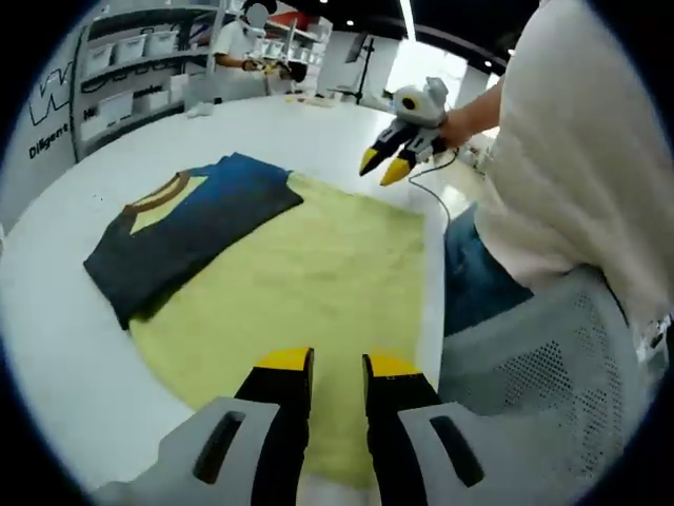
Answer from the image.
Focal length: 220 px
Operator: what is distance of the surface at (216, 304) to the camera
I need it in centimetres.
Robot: 17.6
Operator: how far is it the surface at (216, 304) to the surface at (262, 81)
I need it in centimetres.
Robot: 173.2
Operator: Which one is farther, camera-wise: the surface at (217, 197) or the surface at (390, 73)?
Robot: surface at (390, 73)
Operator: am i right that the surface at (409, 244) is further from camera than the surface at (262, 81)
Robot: no
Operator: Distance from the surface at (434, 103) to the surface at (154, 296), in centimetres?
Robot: 42.5
